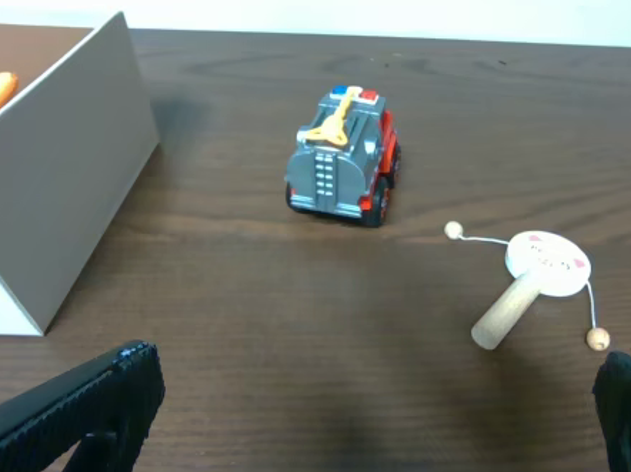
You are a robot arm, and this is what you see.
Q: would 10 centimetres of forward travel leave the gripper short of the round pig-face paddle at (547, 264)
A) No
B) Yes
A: B
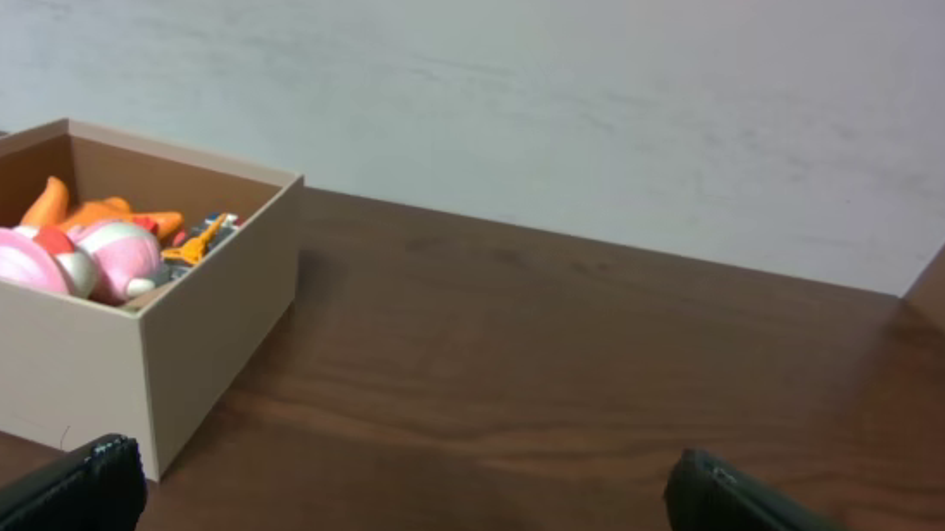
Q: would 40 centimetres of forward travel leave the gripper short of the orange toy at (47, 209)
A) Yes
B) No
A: B
